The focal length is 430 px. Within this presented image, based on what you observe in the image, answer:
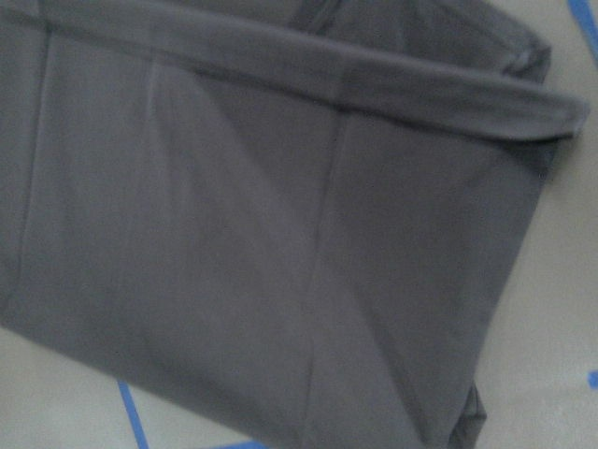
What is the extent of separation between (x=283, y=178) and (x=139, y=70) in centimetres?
14.4

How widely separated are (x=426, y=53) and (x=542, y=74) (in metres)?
0.07

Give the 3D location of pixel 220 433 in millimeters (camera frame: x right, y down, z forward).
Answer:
(-61, 162, 332)

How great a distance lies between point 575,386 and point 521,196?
4.71 inches

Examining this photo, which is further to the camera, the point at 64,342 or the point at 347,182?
the point at 64,342

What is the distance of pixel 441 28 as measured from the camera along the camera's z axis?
0.27 metres

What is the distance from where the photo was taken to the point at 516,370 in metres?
0.27

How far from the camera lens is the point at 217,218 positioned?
0.33 meters

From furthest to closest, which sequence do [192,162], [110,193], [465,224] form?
[110,193], [192,162], [465,224]

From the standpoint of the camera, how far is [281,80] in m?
0.31

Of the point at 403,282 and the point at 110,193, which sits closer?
the point at 403,282

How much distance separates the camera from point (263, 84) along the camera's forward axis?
0.31 metres

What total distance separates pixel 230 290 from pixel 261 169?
0.09 meters

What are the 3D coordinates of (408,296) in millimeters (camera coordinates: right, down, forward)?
(72, 49, 288)

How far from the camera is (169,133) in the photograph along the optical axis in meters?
0.33

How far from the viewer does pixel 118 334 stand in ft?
1.17

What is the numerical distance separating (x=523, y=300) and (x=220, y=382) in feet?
0.72

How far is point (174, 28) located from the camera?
324mm

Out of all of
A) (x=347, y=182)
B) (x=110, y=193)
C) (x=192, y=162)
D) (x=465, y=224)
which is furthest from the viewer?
(x=110, y=193)

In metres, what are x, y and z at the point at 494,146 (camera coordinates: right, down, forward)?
(0.121, -0.048, 0.268)

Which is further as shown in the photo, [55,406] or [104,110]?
[55,406]

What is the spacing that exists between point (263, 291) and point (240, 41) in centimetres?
18.2

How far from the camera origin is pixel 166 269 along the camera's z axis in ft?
1.11
